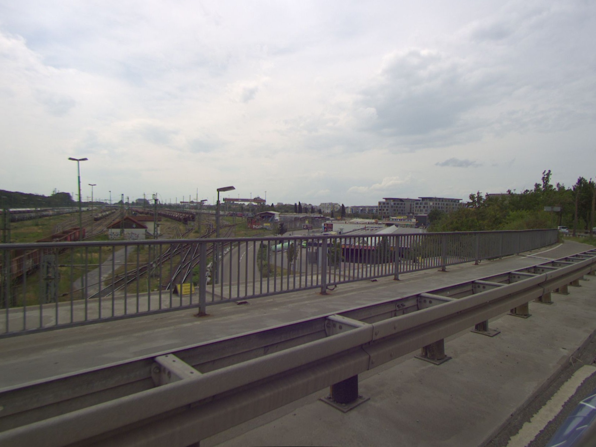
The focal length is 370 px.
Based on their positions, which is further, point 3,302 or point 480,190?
point 480,190

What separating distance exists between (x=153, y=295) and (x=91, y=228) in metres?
26.1

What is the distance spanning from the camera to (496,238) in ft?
41.1

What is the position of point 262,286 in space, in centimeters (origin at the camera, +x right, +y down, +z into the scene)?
(-446, 752, 4616)

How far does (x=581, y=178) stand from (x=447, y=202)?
5944 cm

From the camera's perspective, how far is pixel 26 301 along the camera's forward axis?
1352 inches

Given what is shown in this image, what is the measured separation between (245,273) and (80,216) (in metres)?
31.7

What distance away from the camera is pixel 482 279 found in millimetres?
8310

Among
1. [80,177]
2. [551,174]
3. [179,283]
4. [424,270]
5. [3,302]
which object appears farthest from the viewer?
[551,174]

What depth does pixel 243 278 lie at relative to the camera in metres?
50.7

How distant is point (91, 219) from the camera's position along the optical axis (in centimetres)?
5868

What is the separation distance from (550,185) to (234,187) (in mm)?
61968

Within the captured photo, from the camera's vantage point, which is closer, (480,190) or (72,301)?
(72,301)

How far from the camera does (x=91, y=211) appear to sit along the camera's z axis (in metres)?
58.7

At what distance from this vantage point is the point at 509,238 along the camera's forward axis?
44.5ft

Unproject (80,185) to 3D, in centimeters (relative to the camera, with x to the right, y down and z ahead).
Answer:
(-1445, -242, 2446)

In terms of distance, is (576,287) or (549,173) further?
(549,173)

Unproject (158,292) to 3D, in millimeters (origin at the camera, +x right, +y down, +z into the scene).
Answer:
(-15782, 7509, 41692)

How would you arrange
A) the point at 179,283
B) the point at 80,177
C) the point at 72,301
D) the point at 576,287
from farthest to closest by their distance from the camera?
the point at 179,283, the point at 72,301, the point at 80,177, the point at 576,287

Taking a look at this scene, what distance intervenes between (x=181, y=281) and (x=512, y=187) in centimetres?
6436

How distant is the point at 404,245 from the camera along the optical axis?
8.31 metres

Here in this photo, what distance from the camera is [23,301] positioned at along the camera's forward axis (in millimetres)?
34031

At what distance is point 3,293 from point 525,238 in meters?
36.9
